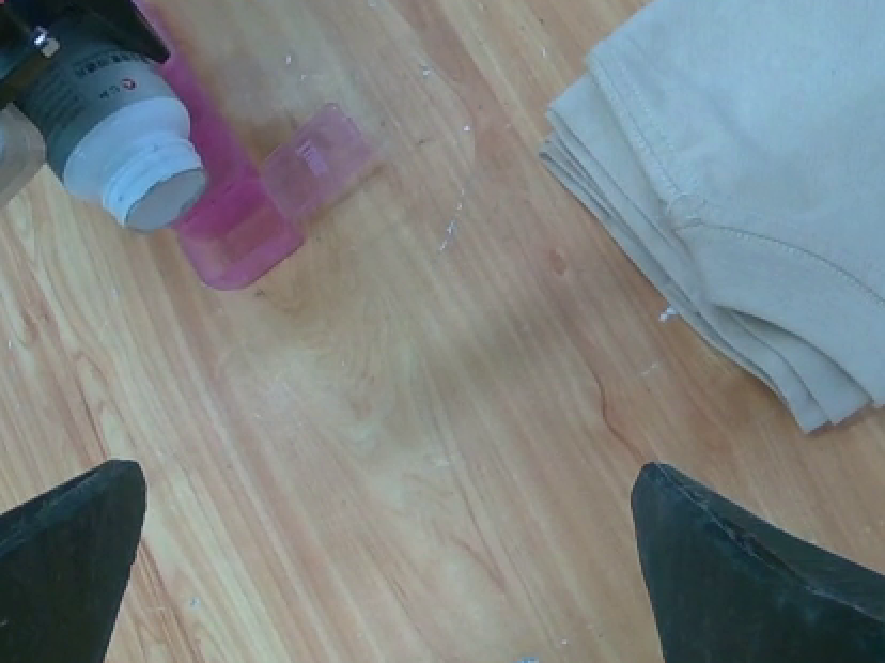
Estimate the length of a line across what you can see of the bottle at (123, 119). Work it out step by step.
Actual size ≈ 5.1 cm
Edges: (79, 196), (154, 67)
Apparent size = √((154 - 79)² + (196 - 67)²) = 149 px
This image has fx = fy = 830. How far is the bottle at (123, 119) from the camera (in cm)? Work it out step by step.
Distance = focal length · actual size / apparent size = 830 · 5.1 / 149 = 28.4 cm
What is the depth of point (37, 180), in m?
0.361
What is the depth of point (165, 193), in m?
0.281
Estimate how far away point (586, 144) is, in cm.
28.0
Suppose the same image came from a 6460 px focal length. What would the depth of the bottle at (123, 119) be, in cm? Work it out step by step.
Distance = focal length · actual size / apparent size = 6460 · 5.1 / 149 = 221.1 cm
